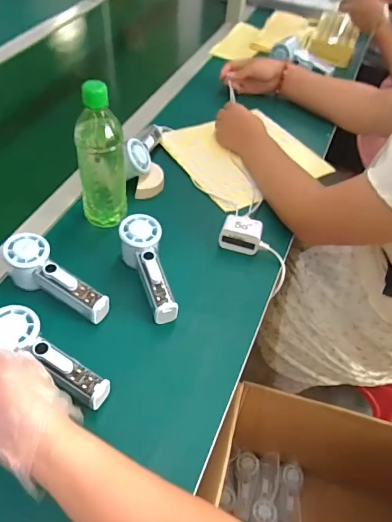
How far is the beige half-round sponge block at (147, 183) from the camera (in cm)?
69.9
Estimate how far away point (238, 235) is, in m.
0.61
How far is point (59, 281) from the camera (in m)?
0.52
